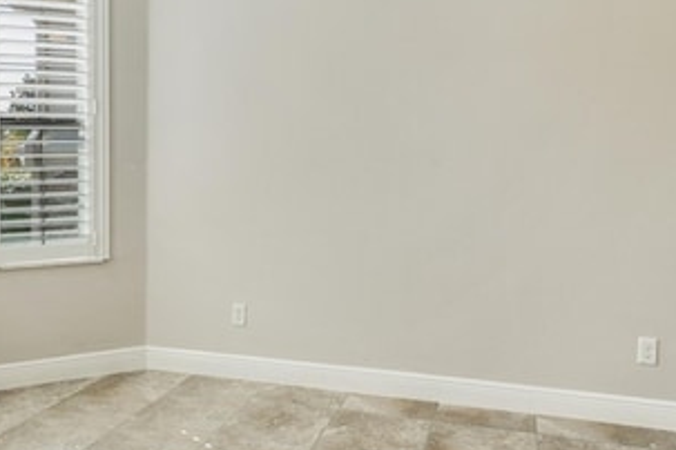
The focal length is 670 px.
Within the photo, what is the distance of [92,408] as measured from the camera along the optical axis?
3.36 meters

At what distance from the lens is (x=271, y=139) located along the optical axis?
3597 mm

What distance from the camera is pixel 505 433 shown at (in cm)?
321

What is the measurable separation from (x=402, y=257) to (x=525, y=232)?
0.61m

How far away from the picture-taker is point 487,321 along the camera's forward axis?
135 inches

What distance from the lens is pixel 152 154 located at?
3.78m

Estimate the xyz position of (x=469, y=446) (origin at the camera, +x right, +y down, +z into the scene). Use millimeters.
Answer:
(547, 921, 3062)

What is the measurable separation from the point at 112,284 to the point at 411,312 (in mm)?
1668

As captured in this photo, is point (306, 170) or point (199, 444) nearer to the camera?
point (199, 444)

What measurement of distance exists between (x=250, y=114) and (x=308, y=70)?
41 cm

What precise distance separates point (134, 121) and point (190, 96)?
0.35m

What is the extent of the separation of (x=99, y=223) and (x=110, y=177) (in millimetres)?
265

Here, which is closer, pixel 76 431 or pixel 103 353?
pixel 76 431

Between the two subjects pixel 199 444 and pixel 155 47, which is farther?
pixel 155 47

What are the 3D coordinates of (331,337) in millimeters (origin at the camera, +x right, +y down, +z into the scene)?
(-47, 575, 3670)

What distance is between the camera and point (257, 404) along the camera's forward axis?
3.48m

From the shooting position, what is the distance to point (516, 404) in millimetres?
3439

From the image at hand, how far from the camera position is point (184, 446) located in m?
3.00

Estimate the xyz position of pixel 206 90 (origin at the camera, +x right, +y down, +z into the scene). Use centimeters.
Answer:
(-74, -76, 364)

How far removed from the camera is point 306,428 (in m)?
3.21

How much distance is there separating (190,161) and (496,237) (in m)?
1.69
